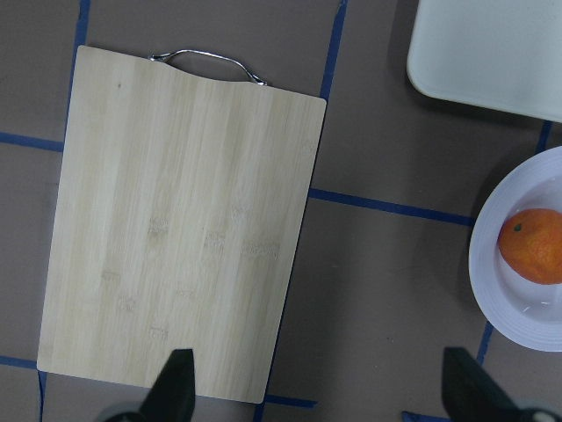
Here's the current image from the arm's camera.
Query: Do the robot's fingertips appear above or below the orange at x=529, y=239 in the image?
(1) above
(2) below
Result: 2
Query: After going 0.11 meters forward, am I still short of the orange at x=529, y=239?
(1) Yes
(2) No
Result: 1
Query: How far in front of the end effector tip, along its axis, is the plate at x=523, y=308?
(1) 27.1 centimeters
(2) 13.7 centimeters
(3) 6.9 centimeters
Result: 1
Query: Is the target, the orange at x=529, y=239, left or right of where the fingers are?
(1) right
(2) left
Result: 1
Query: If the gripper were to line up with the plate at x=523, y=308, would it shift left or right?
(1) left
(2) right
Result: 2
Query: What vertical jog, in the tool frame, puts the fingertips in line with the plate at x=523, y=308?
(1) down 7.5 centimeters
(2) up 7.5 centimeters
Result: 1
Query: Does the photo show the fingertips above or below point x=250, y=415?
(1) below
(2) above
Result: 2
